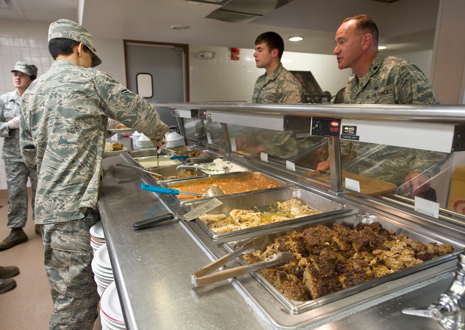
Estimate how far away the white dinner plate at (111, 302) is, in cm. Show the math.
Edges: (112, 281), (123, 329)
Actual size ~ 18.4 cm
Size in pixels = sqrt((123 - 112)**2 + (329 - 281)**2) = 49 px
Focal length ~ 290 px
Depth = focal length * actual size / size in pixels = 290 * 18.4 / 49 = 108.9 cm
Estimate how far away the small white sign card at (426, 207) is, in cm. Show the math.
Edges: (414, 203), (438, 211)
Actual size ~ 10.4 cm
Size in pixels = sqrt((438 - 414)**2 + (211 - 203)**2) = 25 px
Depth = focal length * actual size / size in pixels = 290 * 10.4 / 25 = 120.6 cm
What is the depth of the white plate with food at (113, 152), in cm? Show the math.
Edges: (102, 155), (127, 150)
Actual size ~ 20.5 cm
Size in pixels = sqrt((127 - 102)**2 + (155 - 150)**2) = 25 px
Depth = focal length * actual size / size in pixels = 290 * 20.5 / 25 = 237.8 cm
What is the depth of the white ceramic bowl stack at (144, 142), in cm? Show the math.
Edges: (133, 145), (153, 145)
Actual size ~ 23.9 cm
Size in pixels = 153 - 133 = 20 px
Depth = focal length * actual size / size in pixels = 290 * 23.9 / 20 = 346.6 cm
